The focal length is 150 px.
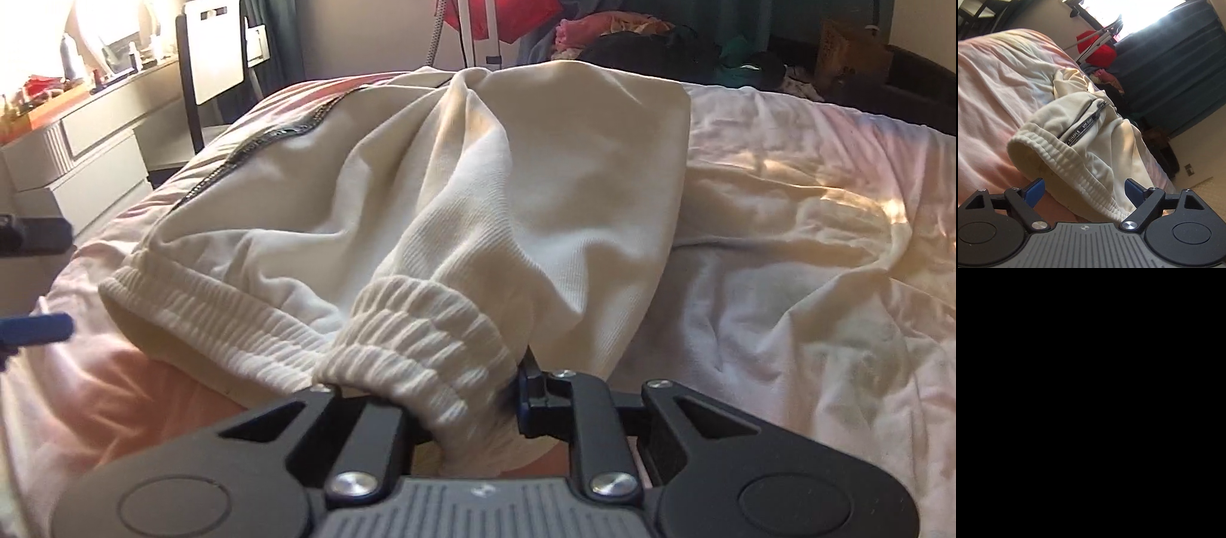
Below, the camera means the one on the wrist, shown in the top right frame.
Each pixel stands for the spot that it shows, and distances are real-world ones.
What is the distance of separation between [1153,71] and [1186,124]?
35.97 inches

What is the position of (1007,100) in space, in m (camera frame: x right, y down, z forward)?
(-0.148, -0.061, 0.236)

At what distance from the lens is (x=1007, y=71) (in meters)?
0.269

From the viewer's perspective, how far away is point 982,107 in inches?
7.35

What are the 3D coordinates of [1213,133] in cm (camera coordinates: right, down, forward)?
(168.2, -4.4, 160.8)

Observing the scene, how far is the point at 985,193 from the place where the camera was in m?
0.077

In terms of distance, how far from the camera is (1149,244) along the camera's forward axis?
0.044m

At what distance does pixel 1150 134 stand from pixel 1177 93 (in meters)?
0.667

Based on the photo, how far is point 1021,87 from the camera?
11.13 inches

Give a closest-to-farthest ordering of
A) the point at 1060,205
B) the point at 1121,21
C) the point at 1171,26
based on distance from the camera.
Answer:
1. the point at 1060,205
2. the point at 1121,21
3. the point at 1171,26

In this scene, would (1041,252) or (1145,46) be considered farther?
(1145,46)

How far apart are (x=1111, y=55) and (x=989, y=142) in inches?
57.18

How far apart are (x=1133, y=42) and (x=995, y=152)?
1.792 metres

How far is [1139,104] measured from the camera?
74.45 inches

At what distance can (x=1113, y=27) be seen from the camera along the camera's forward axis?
41.01 inches

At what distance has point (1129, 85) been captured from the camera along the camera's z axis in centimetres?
177.1

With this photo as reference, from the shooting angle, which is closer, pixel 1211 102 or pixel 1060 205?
pixel 1060 205

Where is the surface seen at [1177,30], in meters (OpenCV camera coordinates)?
(1.026, -1.251, 1.299)

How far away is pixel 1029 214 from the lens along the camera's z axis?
6.5 cm

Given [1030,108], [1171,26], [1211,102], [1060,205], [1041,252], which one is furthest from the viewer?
[1211,102]

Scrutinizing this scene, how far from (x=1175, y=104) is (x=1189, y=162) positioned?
786 mm

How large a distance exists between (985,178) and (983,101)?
0.126 metres

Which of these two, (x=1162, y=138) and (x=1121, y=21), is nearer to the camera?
(x=1121, y=21)
